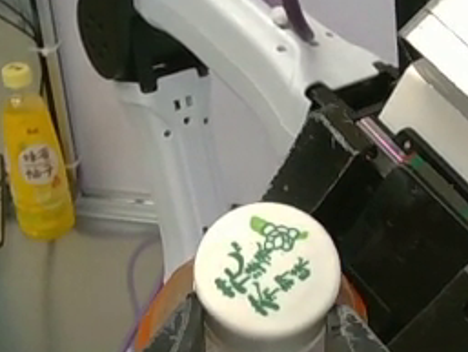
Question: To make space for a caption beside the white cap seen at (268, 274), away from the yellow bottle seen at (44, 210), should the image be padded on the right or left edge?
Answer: right

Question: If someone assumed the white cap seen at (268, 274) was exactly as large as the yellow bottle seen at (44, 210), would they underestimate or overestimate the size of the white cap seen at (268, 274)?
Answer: overestimate

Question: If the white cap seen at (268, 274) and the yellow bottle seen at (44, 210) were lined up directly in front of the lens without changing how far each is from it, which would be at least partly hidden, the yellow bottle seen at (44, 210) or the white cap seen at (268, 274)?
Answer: the yellow bottle

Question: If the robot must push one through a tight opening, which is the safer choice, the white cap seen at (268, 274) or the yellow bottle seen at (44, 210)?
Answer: the white cap

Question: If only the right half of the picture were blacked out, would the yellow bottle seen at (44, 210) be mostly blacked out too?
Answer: no

